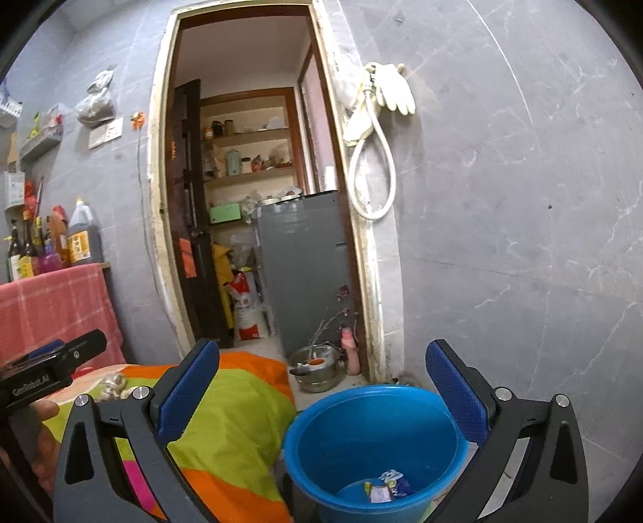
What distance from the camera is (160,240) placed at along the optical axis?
70.8cm

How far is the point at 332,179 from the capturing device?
4.064ft

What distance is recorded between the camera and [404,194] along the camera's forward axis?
0.78 metres

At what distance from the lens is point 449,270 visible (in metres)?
0.63

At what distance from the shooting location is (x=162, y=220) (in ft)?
2.31

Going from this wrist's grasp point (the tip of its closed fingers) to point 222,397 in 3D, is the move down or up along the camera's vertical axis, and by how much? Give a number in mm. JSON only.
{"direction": "down", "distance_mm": 138}

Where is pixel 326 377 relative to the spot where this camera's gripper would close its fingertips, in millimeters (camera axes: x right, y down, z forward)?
(29, 446, 884)

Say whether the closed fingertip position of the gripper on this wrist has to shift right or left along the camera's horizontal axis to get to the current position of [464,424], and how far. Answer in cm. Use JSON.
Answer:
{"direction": "right", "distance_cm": 5.1}

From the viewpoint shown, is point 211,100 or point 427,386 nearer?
point 427,386

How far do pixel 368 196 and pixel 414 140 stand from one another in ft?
0.89

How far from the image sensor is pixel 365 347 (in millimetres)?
999

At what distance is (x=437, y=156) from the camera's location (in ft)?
1.90

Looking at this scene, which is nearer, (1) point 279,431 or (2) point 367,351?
(1) point 279,431

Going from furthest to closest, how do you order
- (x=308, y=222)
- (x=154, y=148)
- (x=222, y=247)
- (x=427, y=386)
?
(x=222, y=247) → (x=308, y=222) → (x=427, y=386) → (x=154, y=148)

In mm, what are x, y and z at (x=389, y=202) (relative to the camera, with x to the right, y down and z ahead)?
(233, -217, 776)

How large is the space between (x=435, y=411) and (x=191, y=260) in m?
1.57

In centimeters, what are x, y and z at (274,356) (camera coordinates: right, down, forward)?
(-27.3, 53.6, 142.2)

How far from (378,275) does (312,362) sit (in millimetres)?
503

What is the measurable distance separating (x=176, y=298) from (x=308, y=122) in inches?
68.78

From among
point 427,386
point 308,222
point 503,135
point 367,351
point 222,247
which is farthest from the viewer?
point 222,247

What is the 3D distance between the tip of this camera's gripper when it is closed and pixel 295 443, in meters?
0.28

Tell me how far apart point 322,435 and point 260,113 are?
2.42m

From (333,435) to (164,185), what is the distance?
2.970 ft

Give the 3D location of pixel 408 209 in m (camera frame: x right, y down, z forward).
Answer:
(0.301, -0.195, 0.775)

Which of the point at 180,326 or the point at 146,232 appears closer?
the point at 146,232

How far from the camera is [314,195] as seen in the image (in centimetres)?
120.4

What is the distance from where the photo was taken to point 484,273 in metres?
0.51
